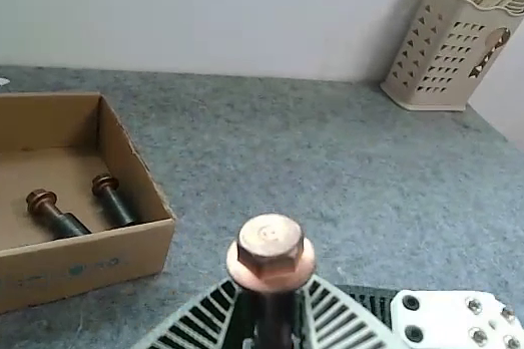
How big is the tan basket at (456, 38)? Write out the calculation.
True size ≈ 15.7 cm
Edge pixels: (425, 110), (474, 5)
Size in the image = √((474 - 425)² + (110 - 5)²) = 116 px
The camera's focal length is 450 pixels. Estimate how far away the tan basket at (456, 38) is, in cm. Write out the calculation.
Depth = focal length × true size / size in the image = 450 × 15.7 / 116 = 60.9 cm
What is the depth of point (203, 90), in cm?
52.7
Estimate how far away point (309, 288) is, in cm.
11.6
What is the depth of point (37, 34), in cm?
43.0
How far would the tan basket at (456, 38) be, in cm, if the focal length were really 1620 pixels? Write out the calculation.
Depth = focal length × true size / size in the image = 1620 × 15.7 / 116 = 219.3 cm
